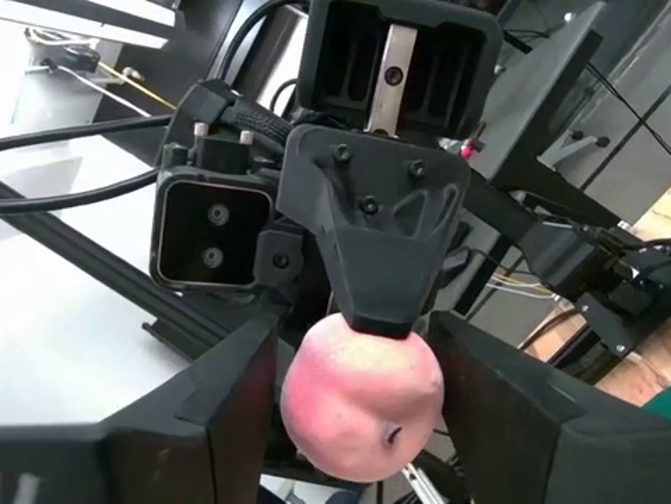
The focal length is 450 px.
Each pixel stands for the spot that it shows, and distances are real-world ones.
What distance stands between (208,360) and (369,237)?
0.167 ft

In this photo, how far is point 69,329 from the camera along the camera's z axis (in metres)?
2.892

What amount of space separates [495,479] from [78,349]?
329.6 cm

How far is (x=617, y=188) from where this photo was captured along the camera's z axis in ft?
7.843

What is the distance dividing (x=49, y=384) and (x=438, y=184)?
3188 millimetres

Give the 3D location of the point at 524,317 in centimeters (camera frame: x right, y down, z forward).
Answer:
(94.2, 32.5, 229.8)

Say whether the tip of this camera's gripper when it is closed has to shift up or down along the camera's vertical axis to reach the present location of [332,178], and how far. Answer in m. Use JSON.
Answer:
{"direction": "up", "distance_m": 0.040}

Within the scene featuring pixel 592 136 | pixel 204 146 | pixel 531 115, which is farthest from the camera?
pixel 592 136

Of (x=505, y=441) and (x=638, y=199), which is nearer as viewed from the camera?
(x=505, y=441)

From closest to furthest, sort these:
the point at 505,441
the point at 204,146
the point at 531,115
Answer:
the point at 505,441 → the point at 204,146 → the point at 531,115

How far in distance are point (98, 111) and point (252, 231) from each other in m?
3.787

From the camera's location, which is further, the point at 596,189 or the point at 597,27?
the point at 596,189

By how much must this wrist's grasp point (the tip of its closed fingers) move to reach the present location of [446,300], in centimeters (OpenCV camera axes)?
(24.2, 9.0, 92.1)

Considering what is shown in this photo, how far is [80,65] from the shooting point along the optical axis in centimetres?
279.4

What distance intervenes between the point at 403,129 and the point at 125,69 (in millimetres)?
3640

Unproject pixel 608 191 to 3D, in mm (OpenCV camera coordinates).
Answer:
(1443, -322, 2449)

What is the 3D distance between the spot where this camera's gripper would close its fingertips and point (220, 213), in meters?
0.081

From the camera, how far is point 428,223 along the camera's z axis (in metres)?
0.119

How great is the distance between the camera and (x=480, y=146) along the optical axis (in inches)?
45.79

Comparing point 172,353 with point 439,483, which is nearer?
point 439,483

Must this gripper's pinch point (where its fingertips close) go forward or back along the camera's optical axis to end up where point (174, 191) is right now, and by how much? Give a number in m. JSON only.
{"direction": "forward", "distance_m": 0.048}

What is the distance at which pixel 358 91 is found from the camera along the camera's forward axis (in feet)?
0.524

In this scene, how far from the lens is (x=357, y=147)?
135 millimetres

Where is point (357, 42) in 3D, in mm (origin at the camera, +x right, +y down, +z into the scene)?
(7, -68, 147)

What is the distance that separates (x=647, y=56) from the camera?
9.493 ft

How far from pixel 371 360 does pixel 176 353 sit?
3.292 m

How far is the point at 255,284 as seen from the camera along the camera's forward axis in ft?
0.550
